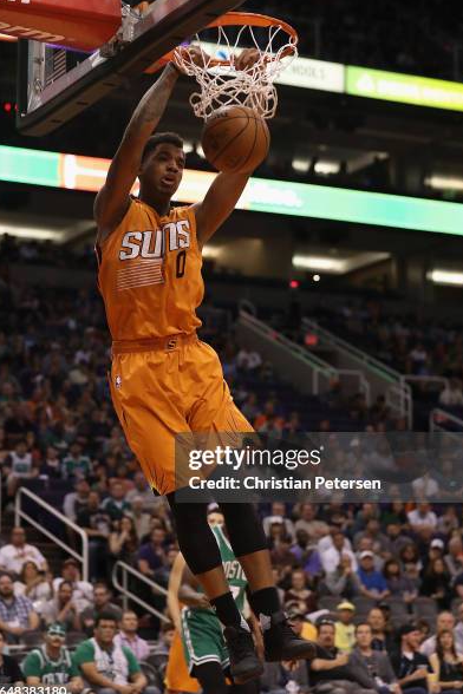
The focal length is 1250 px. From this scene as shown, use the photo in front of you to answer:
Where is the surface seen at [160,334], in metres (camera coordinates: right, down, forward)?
(-0.31, -0.05, 5.44)

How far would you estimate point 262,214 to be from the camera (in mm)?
19704

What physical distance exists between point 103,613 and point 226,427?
5373mm

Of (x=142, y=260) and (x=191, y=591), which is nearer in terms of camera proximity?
(x=142, y=260)

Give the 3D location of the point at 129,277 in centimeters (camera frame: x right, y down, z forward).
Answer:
(-44, -30, 541)

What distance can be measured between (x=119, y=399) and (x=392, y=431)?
14.7 metres

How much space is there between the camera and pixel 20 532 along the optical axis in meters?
12.1

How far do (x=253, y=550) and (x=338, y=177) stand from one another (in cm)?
1711

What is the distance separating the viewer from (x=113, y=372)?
18.1 feet

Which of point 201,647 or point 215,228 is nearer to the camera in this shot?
point 215,228

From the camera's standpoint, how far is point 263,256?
96.9 ft

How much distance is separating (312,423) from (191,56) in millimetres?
14627

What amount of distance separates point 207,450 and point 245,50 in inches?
72.0

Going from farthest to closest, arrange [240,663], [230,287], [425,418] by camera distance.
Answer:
[230,287]
[425,418]
[240,663]

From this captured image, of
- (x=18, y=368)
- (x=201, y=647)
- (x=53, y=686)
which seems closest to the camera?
(x=201, y=647)

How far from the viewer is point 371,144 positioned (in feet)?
97.1

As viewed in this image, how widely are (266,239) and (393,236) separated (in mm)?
3033

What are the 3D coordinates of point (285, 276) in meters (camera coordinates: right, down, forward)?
(1.24, -1.62, 28.78)

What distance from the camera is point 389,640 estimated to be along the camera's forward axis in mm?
12017

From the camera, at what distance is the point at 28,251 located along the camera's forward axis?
25.0 metres

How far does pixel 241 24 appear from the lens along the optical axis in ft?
20.0

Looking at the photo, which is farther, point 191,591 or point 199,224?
point 191,591

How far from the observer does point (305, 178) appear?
787 inches
